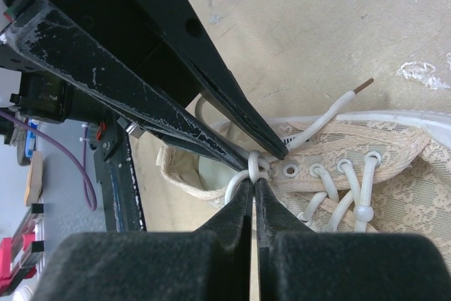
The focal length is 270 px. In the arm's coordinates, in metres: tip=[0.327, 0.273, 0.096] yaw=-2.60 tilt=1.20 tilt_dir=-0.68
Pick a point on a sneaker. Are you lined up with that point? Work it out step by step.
Sneaker: pixel (403, 172)
Going straight down, the gripper lands at: (324, 188)
Gap right in the image ≈ 0.064 m
Gap up in the image ≈ 0.006 m
Image right, in the arm's axes = (cos(yaw), sin(yaw)) = (cos(-2.60), sin(-2.60)) = (-0.857, -0.516)
Image up, in the arm's axes = (-sin(yaw), cos(yaw)) = (0.516, -0.857)
Move = gap right × image right + gap up × image up = 0.064 × (-0.857, -0.516) + 0.006 × (0.516, -0.857) = (-0.052, -0.038) m
Target = tip + move = (0.327, 0.273) + (-0.052, -0.038) = (0.275, 0.235) m
Distance to move = √((-0.052)² + (-0.038)²) = 0.064 m
Lined up (within 0.02 m)? 0.064 ≥ 0.02, so no
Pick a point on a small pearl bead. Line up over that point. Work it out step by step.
Small pearl bead: pixel (363, 211)
Going straight down, the gripper lands at: (324, 188)
Gap right in the image ≈ 0.050 m
Gap up in the image ≈ -0.015 m
Image right, in the arm's axes = (cos(yaw), sin(yaw)) = (cos(-2.60), sin(-2.60)) = (-0.857, -0.516)
Image up, in the arm's axes = (-sin(yaw), cos(yaw)) = (0.516, -0.857)
Move = gap right × image right + gap up × image up = 0.050 × (-0.857, -0.516) + (-0.015) × (0.516, -0.857) = (-0.051, -0.013) m
Target = tip + move = (0.327, 0.273) + (-0.051, -0.013) = (0.276, 0.260) m
Distance to move = √((-0.051)² + (-0.013)²) = 0.053 m
Lined up to begin with (within 0.02 m)? 0.053 ≥ 0.02, so no
